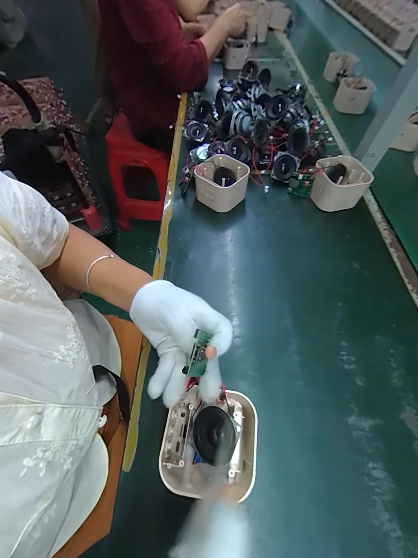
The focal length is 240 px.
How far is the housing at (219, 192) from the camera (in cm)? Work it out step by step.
Edge pixels: (221, 154), (221, 212)
True span ≈ 11.7 cm
Span in pixels = 212 - 154 = 58 px
Depth = focal length · true span / span in pixels = 240 · 11.7 / 58 = 48.4 cm
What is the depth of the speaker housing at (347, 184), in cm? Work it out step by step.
Edge pixels: (312, 182), (371, 182)
True span ≈ 11.7 cm
Span in pixels = 371 - 312 = 59 px
Depth = focal length · true span / span in pixels = 240 · 11.7 / 59 = 47.6 cm
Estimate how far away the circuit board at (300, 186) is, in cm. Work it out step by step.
Edge pixels: (306, 172), (299, 196)
True span ≈ 5.1 cm
Span in pixels = √((306 - 299)² + (196 - 172)²) = 25 px
Depth = focal length · true span / span in pixels = 240 · 5.1 / 25 = 49.0 cm
